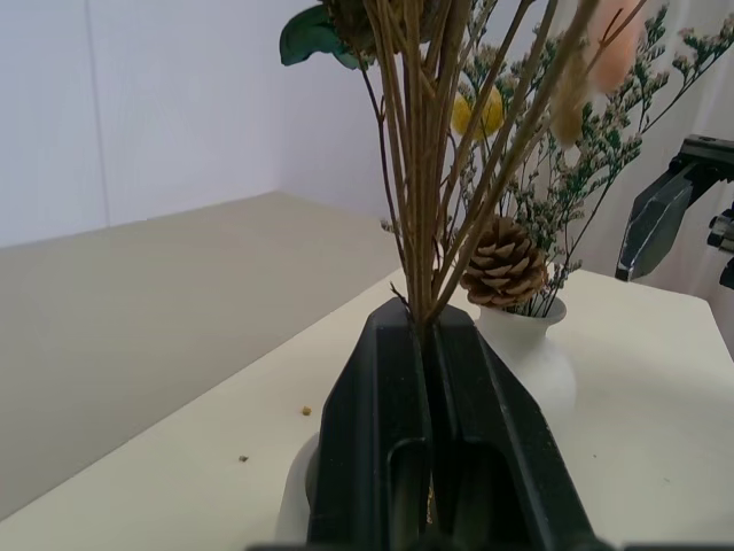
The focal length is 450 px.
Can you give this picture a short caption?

A gripper holding dried flower stems

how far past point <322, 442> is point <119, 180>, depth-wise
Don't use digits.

fifty-six centimetres

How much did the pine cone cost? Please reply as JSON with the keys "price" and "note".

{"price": null, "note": "The photo doesn't show what it cost."}

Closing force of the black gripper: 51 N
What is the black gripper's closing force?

51 N

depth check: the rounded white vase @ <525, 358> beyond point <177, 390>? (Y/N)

N

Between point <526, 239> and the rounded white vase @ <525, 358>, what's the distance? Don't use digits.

seven centimetres

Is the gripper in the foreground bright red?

No, it's black.

